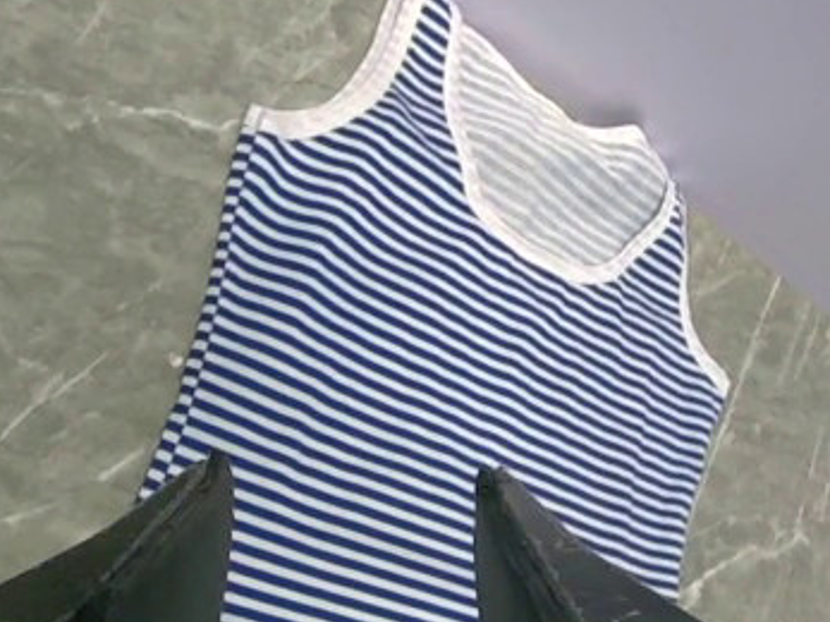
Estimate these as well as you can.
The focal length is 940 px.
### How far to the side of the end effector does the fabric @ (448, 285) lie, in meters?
0.037 meters to the right, more or less.

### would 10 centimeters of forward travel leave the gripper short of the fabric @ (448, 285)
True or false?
true

